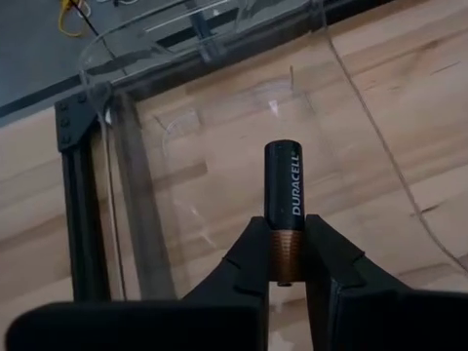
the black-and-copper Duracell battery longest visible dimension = 5 cm
